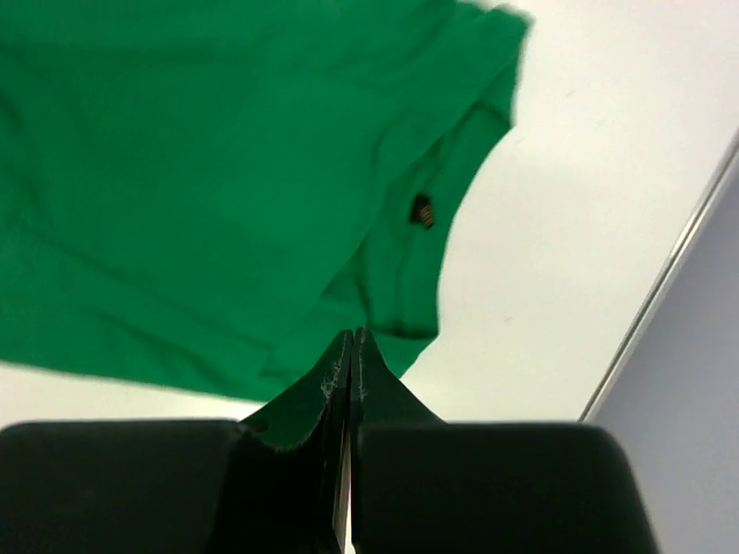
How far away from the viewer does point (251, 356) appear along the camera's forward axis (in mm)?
260

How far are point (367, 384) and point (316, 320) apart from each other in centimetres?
16.8

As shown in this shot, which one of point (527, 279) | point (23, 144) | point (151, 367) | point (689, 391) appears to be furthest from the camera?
point (689, 391)

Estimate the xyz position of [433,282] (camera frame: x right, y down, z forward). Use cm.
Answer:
(3.8, 0.1, 27.9)

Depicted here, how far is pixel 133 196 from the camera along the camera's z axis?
8.41 inches

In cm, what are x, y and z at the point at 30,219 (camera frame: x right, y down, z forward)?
(-15.6, -2.8, 20.6)

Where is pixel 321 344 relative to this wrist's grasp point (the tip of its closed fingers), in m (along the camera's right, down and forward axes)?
(-0.025, 0.019, 0.124)

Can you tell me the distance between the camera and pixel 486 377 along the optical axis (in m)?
0.330

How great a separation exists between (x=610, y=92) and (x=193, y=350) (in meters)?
0.284

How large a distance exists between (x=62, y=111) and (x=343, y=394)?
188 millimetres

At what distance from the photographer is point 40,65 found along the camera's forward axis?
0.185m

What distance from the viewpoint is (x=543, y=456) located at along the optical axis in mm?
32

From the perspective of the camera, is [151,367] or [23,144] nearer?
[23,144]

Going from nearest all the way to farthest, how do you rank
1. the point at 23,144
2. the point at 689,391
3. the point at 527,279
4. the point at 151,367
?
the point at 23,144, the point at 151,367, the point at 527,279, the point at 689,391

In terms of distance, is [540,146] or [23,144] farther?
[540,146]

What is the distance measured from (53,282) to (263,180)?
0.113m

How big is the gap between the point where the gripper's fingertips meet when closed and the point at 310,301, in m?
0.108

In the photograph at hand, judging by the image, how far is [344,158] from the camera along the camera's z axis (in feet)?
0.755

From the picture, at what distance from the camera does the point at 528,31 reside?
21.8 cm

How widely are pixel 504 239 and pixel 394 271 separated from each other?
76 mm

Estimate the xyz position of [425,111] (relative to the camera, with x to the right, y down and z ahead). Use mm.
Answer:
(27, -84, 227)

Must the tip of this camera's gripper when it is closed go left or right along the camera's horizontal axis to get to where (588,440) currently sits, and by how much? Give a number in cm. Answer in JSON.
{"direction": "right", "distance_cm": 2.1}

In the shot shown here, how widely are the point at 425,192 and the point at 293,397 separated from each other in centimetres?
18.4

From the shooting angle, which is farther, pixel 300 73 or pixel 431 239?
pixel 431 239

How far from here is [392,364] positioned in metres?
0.284

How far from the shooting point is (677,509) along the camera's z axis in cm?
34.9

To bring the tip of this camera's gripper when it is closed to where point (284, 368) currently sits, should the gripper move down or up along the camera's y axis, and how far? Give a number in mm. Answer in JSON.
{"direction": "down", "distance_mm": 33}
